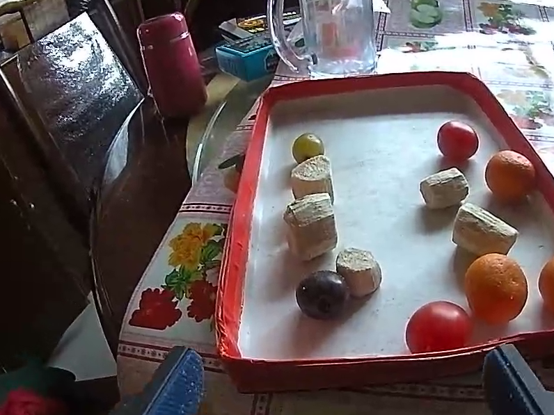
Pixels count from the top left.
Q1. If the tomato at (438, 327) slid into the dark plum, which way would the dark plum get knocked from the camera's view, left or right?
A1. Left

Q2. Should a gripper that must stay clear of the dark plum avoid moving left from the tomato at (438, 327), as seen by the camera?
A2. Yes

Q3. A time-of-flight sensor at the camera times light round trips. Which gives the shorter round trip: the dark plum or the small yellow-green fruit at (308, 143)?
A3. The dark plum

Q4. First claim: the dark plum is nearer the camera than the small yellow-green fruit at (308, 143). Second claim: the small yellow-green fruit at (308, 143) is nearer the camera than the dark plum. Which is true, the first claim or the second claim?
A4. The first claim

